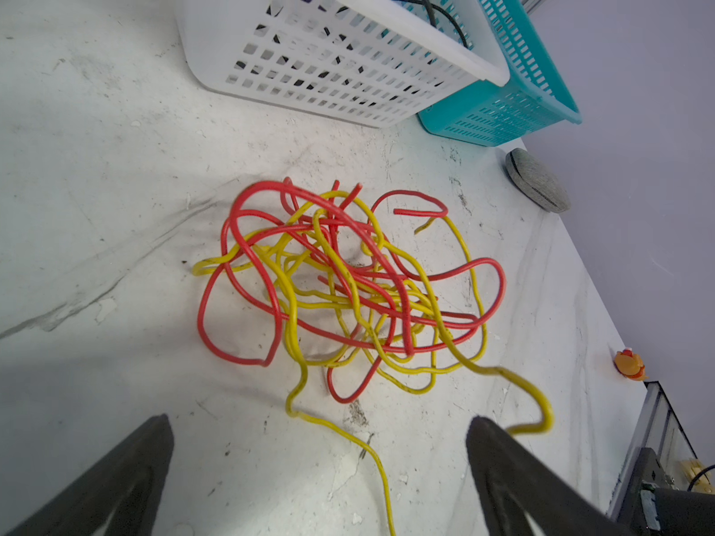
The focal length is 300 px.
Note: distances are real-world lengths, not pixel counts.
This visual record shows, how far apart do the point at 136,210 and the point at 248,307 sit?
0.07 meters

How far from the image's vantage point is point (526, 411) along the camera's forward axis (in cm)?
30.1

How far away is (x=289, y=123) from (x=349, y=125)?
70mm

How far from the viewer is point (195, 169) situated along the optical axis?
0.17m

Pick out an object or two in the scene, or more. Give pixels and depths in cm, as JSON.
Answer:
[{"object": "tabletop", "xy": [40, 186], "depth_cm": 11.7}]

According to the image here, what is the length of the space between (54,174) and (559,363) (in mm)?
474

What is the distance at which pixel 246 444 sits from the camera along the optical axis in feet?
0.45

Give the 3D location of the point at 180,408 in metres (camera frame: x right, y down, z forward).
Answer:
(-0.078, 0.058, 0.125)

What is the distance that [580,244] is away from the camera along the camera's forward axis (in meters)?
0.66

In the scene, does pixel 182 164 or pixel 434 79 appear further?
pixel 434 79

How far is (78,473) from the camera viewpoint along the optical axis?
0.10 meters

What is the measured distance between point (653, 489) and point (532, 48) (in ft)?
1.80

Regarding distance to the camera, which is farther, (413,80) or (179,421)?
(413,80)

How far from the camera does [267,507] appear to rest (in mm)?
135

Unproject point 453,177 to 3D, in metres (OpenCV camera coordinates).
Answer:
(0.113, -0.102, 0.381)

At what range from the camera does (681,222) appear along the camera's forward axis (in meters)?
0.57

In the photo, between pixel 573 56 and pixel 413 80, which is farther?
pixel 573 56

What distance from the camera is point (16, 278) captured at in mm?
103
